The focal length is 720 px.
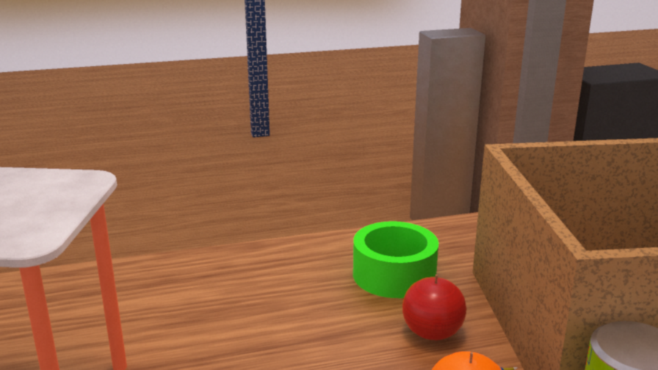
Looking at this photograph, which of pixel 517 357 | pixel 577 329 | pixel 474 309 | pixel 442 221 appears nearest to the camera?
pixel 577 329

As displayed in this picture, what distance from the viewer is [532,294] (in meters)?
0.693

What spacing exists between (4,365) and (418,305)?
42.5 cm

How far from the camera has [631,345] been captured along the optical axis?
1.915ft

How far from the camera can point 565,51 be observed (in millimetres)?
2525

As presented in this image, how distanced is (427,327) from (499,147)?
0.733 feet

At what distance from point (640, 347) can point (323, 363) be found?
0.995 ft

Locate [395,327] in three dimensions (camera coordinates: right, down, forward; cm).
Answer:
(7.3, 15.6, 79.1)

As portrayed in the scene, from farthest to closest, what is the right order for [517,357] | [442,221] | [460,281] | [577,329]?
[442,221] → [460,281] → [517,357] → [577,329]

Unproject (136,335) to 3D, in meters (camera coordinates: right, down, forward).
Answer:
(-0.207, 0.162, 0.778)

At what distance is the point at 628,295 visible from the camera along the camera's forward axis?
2.001 feet

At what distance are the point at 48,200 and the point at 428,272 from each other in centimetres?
43.7

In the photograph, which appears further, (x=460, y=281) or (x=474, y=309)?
(x=460, y=281)

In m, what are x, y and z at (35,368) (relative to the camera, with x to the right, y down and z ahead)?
(-0.295, 0.185, 0.728)

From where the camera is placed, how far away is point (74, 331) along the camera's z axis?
2.575 ft

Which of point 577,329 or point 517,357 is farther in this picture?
point 517,357

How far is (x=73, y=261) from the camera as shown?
257.8 centimetres

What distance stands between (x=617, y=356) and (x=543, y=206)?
0.525ft

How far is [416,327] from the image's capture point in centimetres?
75.1

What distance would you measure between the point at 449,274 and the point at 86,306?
43.3 centimetres

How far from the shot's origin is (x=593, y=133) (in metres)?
2.785

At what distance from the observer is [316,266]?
2.979 ft
